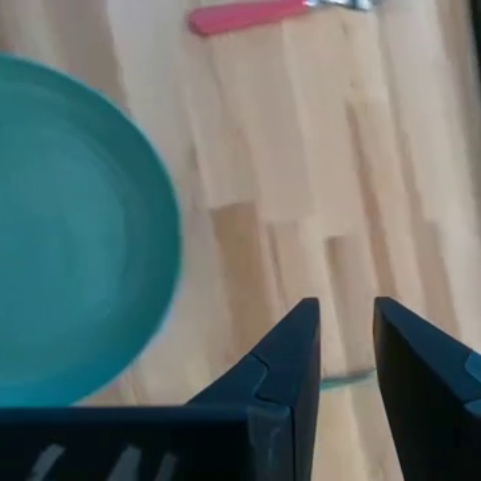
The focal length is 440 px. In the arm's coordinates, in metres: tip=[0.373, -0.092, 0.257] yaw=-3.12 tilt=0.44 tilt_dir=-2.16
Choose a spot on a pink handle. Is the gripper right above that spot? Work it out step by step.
Pink handle: at (219, 19)
Spot straight below the gripper: (236, 262)
Gap right in the picture ≈ -0.017 m
Gap up in the picture ≈ 0.201 m
Picture right, in the arm's axes = (cos(yaw), sin(yaw)) = (cos(-3.12), sin(-3.12)) = (-1.000, -0.022)
Picture up, in the arm's axes = (-sin(yaw), cos(yaw)) = (0.022, -1.000)
Move = gap right × picture right + gap up × picture up = -0.017 × (-1.000, -0.022) + 0.201 × (0.022, -1.000) = (0.021, -0.201) m
New position = tip + move = (0.373, -0.092) + (0.021, -0.201) = (0.394, -0.293) m
Distance to move = √(0.021² + (-0.201)²) = 0.202 m
Lined up (within 0.02 m)? 0.202 ≥ 0.02, so no
